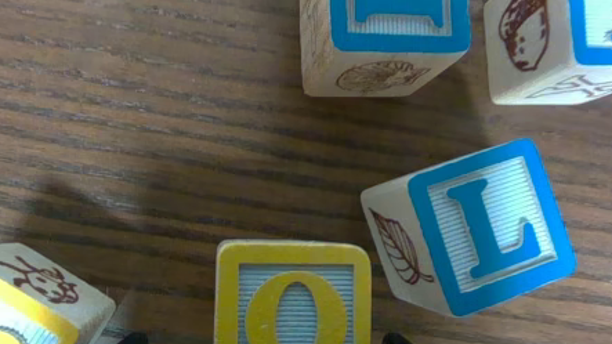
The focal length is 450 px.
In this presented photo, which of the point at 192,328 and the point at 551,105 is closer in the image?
the point at 192,328

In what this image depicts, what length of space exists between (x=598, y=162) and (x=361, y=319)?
94 mm

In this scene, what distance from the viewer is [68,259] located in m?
0.104

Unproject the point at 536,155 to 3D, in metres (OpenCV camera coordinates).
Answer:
(0.047, -0.003, 0.098)

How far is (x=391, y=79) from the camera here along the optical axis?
111 mm

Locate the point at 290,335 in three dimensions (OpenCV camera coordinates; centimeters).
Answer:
(-0.3, 3.1, 8.2)

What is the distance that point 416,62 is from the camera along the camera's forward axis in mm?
101

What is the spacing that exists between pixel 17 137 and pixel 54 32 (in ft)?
0.094

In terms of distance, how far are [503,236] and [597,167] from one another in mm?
62

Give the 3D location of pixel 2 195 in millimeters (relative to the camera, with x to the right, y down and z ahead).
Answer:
(-75, 6, 103)

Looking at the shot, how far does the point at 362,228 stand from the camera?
0.394 feet

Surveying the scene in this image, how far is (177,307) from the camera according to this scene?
0.107m

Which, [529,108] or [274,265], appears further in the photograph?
[529,108]

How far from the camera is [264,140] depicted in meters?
0.118

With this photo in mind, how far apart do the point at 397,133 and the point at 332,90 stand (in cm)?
2.3

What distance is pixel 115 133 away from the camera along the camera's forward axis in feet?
0.362

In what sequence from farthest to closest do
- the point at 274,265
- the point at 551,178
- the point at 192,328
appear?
the point at 551,178 > the point at 192,328 > the point at 274,265

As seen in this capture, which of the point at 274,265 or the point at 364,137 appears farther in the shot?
the point at 364,137

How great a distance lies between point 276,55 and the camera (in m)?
0.122

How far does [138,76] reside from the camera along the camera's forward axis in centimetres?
11.3

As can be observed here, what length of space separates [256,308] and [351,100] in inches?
2.57

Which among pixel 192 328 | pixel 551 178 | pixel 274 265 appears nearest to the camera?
pixel 274 265

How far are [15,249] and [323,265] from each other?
6.9 centimetres
